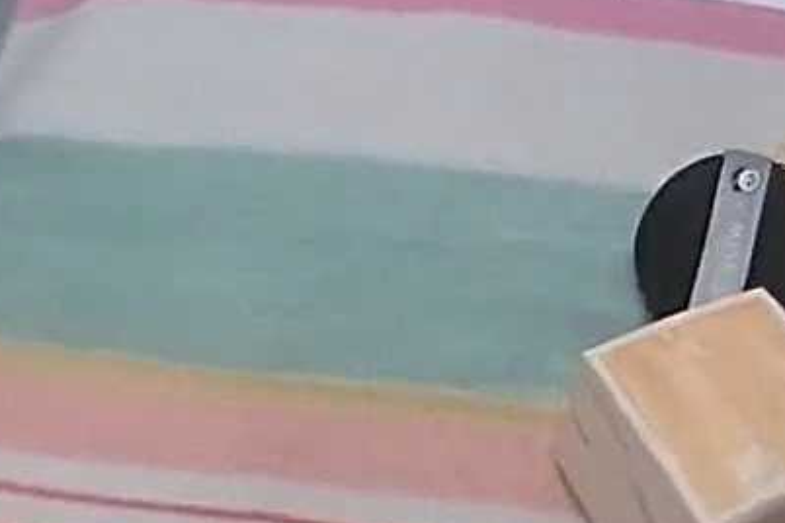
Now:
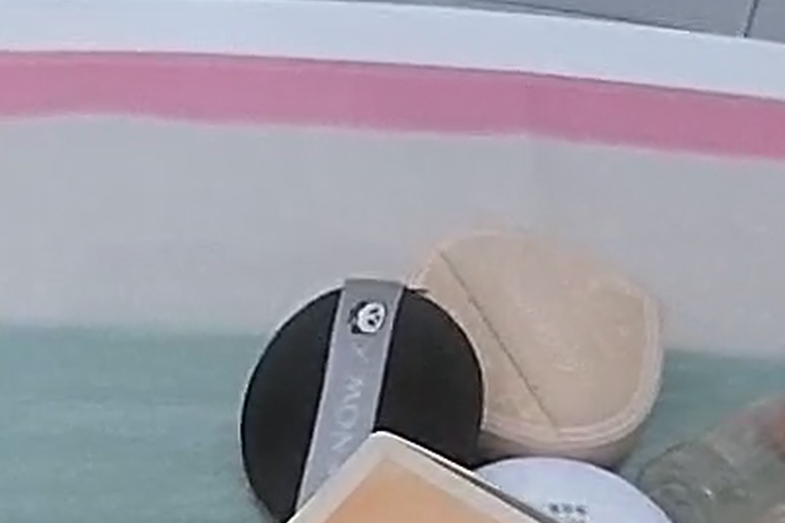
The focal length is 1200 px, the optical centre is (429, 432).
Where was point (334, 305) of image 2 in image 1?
[718, 167]
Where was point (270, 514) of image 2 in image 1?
[660, 312]
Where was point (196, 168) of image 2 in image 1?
[567, 65]
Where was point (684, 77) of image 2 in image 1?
out of view
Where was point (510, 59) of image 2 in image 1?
out of view
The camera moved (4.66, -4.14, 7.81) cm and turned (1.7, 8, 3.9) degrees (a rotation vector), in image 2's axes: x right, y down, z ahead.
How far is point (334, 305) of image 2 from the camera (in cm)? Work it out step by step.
Match in image 1: (718, 167)
Lens distortion: too large to triangulate
Depth by eye ≈ 24.9 cm
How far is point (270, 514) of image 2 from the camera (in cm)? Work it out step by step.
Match in image 1: (660, 312)
Lens distortion: small
With the camera's turn undone = (660, 312) rotated by (-1.7, -8, -3.9) degrees = (482, 340)
Disparity in x = 482 − 270 = 212 px
Pixels from centre = 482 − 429 = 53 px
Depth = (focal length × move right − pixels from centre × move ahead) / disparity = (1200 × 4.66 − 53 × 7.81) / 212 = (5592 − 413.93) / 212 = 5178.07 / 212 = 24.4 cm
